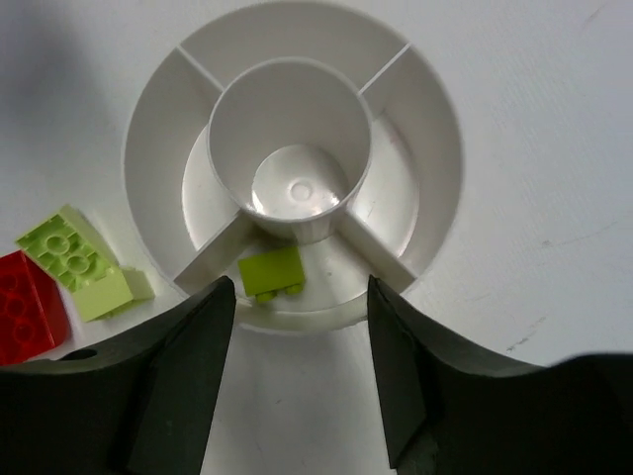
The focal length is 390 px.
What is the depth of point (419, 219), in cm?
22.0
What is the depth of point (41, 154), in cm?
26.0
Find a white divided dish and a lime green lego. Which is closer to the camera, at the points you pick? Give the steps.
White divided dish: at (323, 193), depth: about 23.7 cm
Lime green lego: at (275, 271), depth: about 19.6 cm
Comparison: 19.6 < 23.7
Closer: lime green lego
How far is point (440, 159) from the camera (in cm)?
18.8
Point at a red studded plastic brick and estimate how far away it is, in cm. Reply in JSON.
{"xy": [34, 319], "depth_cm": 23.0}
